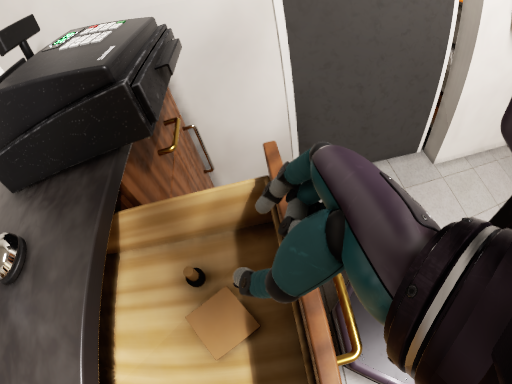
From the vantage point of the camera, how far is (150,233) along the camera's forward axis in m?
0.43

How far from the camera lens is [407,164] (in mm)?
1297

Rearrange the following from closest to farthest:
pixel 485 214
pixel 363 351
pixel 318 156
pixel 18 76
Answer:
1. pixel 318 156
2. pixel 18 76
3. pixel 363 351
4. pixel 485 214

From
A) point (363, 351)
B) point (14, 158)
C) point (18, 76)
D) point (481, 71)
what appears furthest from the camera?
point (481, 71)

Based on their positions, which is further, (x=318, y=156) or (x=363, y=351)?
(x=363, y=351)

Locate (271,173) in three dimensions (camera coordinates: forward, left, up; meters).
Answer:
(0.307, -0.019, 0.023)

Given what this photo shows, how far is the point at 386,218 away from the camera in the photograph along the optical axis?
3.07 inches

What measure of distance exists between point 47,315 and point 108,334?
0.684 feet

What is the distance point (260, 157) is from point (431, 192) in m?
0.98

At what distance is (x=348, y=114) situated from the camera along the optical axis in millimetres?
1061

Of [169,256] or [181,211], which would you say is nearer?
[181,211]

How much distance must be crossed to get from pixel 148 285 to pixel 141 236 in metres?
0.09

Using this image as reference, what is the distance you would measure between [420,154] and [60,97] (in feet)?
5.55

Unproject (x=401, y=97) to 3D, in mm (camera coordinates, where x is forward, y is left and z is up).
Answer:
(1004, -702, 456)

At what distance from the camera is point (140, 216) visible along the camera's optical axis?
1.258 ft

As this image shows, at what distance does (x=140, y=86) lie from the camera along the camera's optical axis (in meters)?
0.29

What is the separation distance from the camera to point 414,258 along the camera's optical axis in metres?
0.07

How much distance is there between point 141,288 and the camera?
0.41 metres

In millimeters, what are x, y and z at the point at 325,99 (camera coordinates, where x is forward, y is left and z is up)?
(984, -295, 393)

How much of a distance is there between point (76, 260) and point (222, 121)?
717 mm

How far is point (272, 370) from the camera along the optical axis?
299 millimetres

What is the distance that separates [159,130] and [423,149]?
153.0 cm
